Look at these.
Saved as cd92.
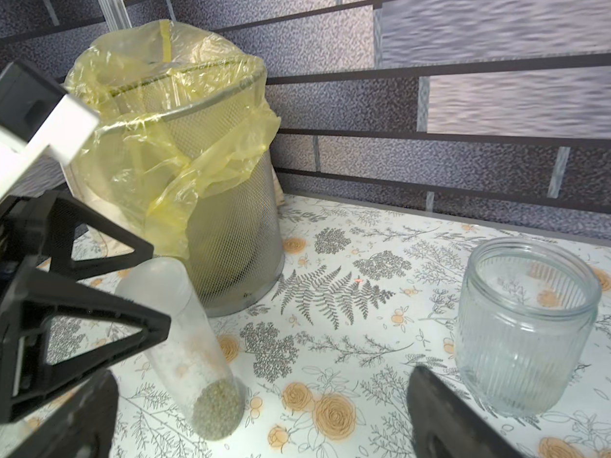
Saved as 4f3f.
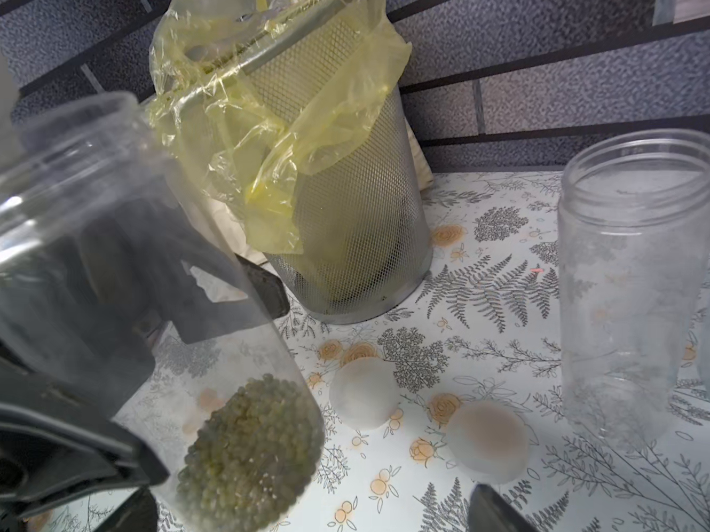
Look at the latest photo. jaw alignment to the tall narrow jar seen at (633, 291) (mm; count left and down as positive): [-151, -18]
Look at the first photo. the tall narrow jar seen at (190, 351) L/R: left
